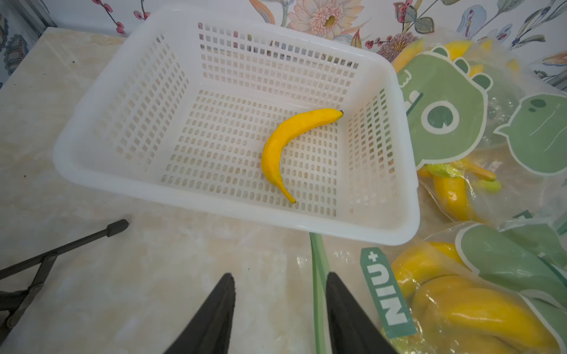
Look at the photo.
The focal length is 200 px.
1. Would the gripper still be short of the white perforated plastic basket at (214, 205) after advancing 60 millimetres in the direction it points? Yes or no?
Yes
2. Does the direction the gripper faces take it within 33 millimetres of the white perforated plastic basket at (214, 205)? Yes or no?
No
3. In gripper-forward terms, how far away is the single yellow banana at (275, 149) from the tips? Give it in millimeters. Roughly is fine.
209 millimetres
